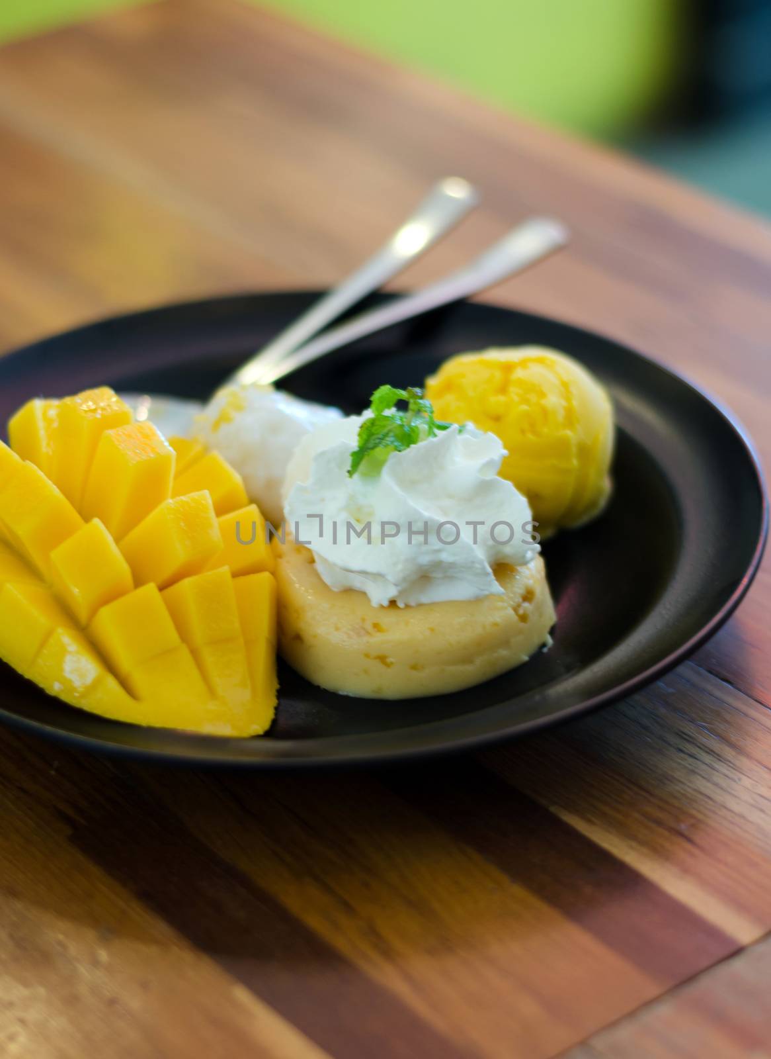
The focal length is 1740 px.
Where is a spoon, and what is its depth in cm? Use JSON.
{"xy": [367, 282], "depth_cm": 59.9}
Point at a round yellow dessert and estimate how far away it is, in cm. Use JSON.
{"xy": [407, 631], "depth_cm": 44.5}
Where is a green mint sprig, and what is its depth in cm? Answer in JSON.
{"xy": [393, 427], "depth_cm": 44.9}
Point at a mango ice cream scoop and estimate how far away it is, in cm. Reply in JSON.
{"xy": [535, 426], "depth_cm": 50.3}
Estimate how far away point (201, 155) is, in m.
0.728
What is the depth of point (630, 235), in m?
0.675
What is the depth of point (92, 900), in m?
0.405
